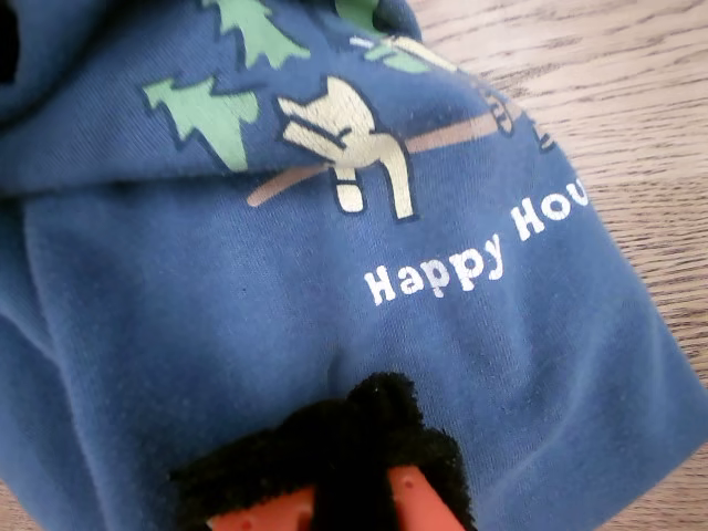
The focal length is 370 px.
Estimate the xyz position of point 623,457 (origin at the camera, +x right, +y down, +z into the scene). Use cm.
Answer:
(8.0, 5.1, 9.9)

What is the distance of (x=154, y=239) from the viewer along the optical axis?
0.326 ft

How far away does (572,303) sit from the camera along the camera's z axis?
0.335ft

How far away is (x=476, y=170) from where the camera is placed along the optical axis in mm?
98

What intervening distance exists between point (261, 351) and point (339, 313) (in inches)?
0.91

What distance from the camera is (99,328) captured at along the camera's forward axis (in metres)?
0.094

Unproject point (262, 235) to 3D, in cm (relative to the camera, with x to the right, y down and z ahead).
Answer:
(-1.6, -0.8, 10.2)

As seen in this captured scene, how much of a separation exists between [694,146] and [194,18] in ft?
0.513

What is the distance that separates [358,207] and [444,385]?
52mm

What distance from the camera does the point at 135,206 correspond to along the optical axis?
99 mm

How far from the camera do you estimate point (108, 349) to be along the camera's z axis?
0.094 m

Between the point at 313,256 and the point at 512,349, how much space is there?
5.8 centimetres

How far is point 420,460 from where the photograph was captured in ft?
0.260

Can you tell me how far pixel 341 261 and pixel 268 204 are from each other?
0.025 meters

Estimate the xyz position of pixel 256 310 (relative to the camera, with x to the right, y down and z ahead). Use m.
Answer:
(-0.018, 0.012, 0.101)

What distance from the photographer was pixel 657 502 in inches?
4.92

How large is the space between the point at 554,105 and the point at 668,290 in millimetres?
71

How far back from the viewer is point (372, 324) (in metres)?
0.101
